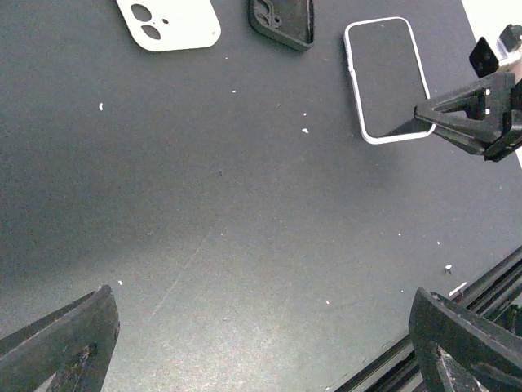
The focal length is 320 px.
In camera terms, the target is the phone located at [385, 67]: what left/right, up/down and forward/back move should the black case located at [285, 20] make to get there? Give it in inches. Roughly is fine. Answer: 4 inches right, then 1 inch down, then 1 inch forward
Does the phone have a width smaller than 5 inches? (Y/N) Answer: Y
